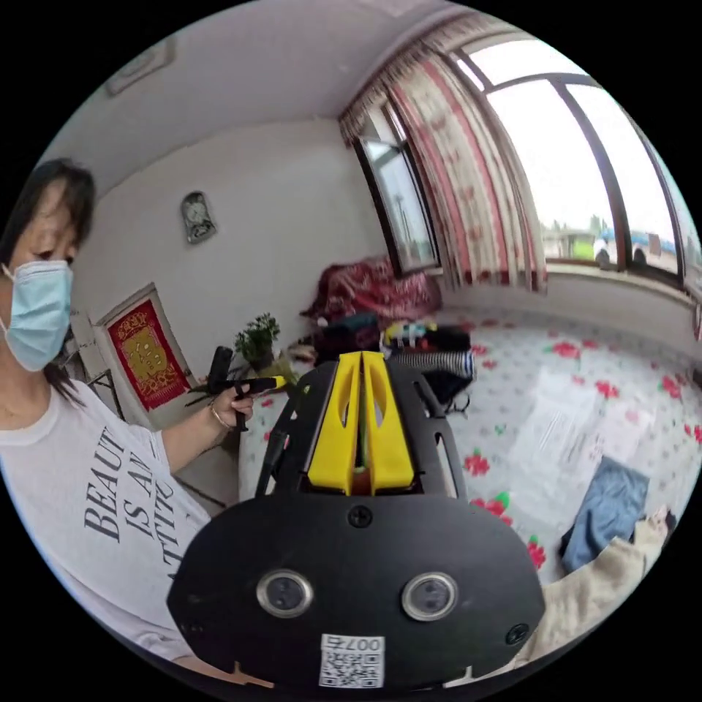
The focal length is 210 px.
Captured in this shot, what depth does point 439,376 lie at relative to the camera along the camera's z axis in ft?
3.368

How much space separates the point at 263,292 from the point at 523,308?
2.793 metres

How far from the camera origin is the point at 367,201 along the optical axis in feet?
7.540

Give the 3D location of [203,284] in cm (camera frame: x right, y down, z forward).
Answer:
(-171.3, -86.4, 189.1)

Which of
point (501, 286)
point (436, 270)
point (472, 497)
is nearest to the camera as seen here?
point (472, 497)

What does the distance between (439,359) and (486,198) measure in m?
1.651

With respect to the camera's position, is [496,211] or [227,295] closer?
[496,211]

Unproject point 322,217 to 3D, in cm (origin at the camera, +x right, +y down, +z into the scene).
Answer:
(-38.2, -176.5, 218.7)

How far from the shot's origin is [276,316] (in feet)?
7.598

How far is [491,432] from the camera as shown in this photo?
773 millimetres

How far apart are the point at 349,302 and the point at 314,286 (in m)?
0.605

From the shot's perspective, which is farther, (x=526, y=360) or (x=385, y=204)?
(x=385, y=204)

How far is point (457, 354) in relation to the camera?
0.982m

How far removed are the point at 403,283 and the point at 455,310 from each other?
2.260 ft

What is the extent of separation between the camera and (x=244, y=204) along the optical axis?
5.865ft

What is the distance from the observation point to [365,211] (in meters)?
2.345

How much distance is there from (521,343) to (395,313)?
132.0cm

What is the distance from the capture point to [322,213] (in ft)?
7.126

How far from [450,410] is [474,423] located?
144mm

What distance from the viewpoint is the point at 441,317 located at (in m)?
2.132

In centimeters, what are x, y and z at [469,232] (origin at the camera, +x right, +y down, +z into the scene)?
(114.6, -125.6, 160.7)

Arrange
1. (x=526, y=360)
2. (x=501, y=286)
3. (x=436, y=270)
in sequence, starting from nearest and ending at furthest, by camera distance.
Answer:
(x=526, y=360) < (x=501, y=286) < (x=436, y=270)
